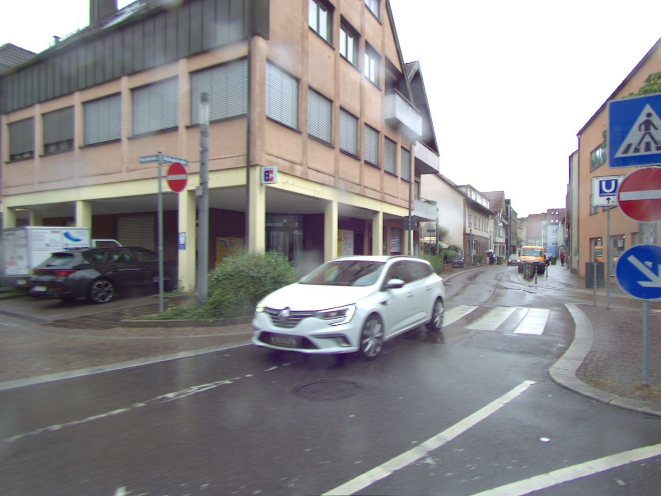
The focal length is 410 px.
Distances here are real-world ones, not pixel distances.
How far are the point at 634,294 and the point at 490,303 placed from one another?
7.66m

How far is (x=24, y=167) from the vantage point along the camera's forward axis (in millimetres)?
17157

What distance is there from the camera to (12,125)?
17.8 metres

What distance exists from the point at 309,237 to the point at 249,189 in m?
8.74

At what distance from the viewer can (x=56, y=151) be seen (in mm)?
15953

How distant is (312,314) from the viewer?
19.3ft

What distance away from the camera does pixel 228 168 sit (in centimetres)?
1147

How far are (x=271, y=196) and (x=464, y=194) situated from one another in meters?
34.7

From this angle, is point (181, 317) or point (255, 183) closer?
point (181, 317)

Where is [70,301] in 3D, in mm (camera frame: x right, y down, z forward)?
(-7033, 1391, 11487)

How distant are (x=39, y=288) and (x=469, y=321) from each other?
10413mm

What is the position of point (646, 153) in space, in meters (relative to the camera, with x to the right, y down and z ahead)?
(3.44, -1.00, 4.24)

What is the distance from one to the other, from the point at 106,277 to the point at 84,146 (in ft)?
19.7

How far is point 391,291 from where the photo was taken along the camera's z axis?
21.0 feet

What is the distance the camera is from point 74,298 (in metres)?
11.9

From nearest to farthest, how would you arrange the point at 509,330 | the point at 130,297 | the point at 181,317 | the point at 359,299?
the point at 359,299 → the point at 509,330 → the point at 181,317 → the point at 130,297

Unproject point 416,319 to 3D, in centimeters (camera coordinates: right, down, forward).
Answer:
(154, 123, 718)

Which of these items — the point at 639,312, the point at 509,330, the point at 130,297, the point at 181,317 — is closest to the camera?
the point at 509,330

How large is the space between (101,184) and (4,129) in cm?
740

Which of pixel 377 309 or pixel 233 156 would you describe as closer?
pixel 377 309

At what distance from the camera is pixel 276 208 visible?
18.7 metres

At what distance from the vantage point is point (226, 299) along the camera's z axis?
8465 millimetres
